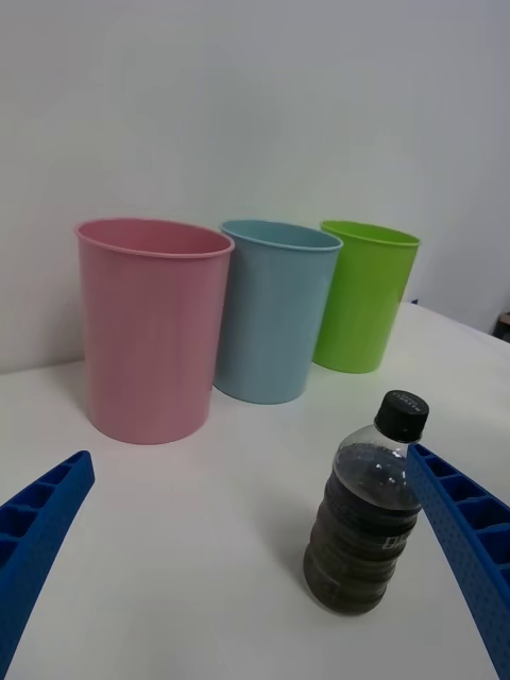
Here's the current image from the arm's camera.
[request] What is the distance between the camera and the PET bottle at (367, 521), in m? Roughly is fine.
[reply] 0.28 m
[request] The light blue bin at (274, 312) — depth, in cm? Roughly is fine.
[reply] 52 cm
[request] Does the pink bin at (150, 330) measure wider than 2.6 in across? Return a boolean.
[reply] True
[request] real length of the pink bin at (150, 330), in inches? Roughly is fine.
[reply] 11 in
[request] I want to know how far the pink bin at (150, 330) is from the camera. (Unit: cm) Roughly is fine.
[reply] 41 cm
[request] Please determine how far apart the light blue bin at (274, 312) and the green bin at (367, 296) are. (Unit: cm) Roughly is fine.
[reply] 19 cm
